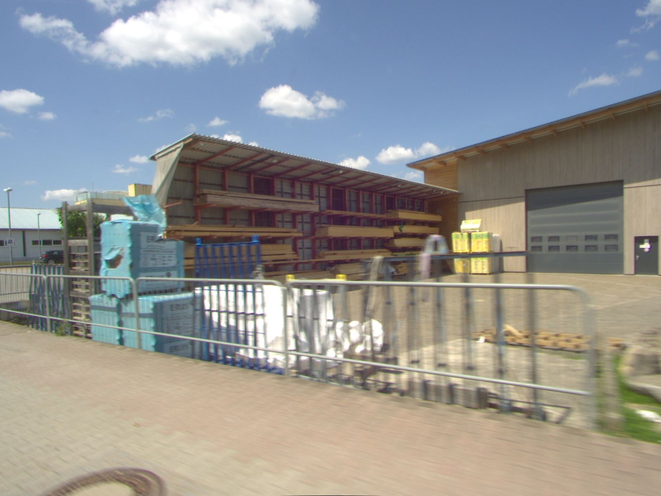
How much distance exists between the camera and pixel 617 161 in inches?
962

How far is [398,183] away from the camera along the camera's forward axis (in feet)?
79.0

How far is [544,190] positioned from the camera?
2734 centimetres

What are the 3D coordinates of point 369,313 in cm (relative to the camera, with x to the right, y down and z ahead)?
(45, 73, 471)

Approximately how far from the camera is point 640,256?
78.6ft

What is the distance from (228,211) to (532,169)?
20836 millimetres

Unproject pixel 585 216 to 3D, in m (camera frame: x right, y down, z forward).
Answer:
(16.15, -1.90, 25.82)

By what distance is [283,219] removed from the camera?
807 inches

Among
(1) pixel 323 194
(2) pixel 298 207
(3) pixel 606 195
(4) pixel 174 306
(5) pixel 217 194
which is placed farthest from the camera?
(3) pixel 606 195

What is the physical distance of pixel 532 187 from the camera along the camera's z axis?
27.5 m

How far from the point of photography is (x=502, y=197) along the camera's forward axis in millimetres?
28753

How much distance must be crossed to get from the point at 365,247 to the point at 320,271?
5.39 m

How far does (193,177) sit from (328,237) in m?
7.54

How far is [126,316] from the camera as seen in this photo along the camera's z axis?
6.91 metres

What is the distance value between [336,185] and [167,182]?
10772mm

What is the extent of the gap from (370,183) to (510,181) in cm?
1114

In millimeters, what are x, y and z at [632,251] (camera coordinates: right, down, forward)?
(17849, 211, 24016)

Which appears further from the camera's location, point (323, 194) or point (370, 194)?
point (370, 194)

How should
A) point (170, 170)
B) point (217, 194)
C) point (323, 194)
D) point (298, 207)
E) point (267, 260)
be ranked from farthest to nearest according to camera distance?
point (323, 194)
point (298, 207)
point (267, 260)
point (217, 194)
point (170, 170)

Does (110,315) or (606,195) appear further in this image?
(606,195)

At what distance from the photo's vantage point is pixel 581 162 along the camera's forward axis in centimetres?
2563

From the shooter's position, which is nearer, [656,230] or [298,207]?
[298,207]

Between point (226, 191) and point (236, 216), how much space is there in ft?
6.04
